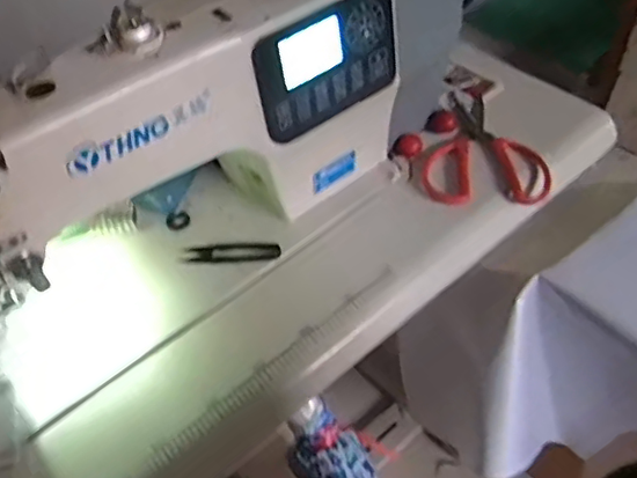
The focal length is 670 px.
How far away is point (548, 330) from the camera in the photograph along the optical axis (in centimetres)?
92.1

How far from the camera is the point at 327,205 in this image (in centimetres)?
68.8

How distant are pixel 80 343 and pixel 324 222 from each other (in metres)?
0.271

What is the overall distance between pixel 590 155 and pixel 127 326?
1.813ft

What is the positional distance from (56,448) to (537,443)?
809mm

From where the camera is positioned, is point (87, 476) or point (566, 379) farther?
point (566, 379)

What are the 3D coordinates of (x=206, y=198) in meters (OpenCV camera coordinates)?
(-0.120, -0.044, 0.711)

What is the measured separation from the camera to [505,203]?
68.9cm

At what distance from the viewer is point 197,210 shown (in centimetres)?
70.6

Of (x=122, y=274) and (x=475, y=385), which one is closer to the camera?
(x=122, y=274)

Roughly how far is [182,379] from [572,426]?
0.684 meters

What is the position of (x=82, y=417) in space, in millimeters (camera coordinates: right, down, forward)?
(-197, 148, 554)

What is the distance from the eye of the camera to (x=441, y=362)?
40.90 inches

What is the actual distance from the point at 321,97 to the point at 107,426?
336mm

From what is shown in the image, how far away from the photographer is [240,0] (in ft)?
1.768

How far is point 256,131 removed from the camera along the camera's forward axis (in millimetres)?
579

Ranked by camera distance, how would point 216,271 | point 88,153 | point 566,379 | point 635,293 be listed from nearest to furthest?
point 88,153 → point 216,271 → point 635,293 → point 566,379

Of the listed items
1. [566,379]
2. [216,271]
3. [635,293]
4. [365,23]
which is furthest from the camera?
[566,379]

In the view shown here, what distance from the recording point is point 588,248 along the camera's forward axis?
0.899 metres

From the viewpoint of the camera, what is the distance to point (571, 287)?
0.871 meters

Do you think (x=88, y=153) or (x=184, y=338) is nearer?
(x=88, y=153)

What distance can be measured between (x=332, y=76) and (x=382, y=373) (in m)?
0.914

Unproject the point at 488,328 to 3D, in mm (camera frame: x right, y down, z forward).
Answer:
(247, 129, 991)
